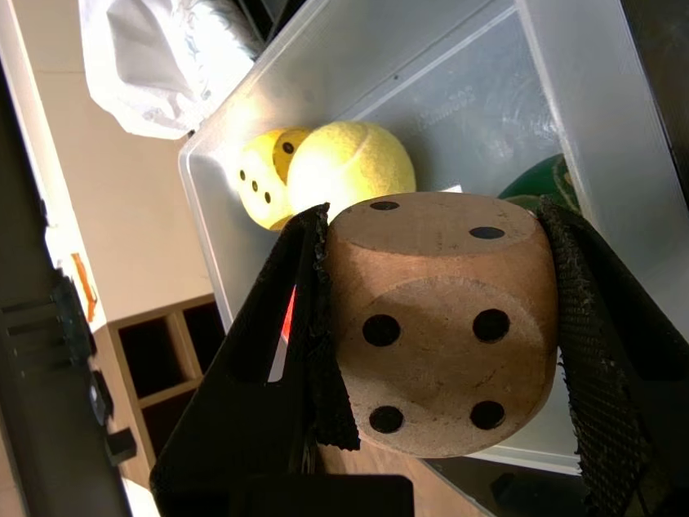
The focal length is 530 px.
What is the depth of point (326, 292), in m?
0.095
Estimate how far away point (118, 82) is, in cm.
31.8
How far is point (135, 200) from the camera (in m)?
1.138
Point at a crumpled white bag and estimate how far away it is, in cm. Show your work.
Position in the image: (146, 42)
Endpoints: (82, 45), (247, 31)
Span in the image = √((247 - 82)² + (45 - 31)²) = 166 px
Real span ≈ 10.1 cm
Distance from the camera = focal length × real span / span in the image = 530 × 10.1 / 166 = 32.2 cm
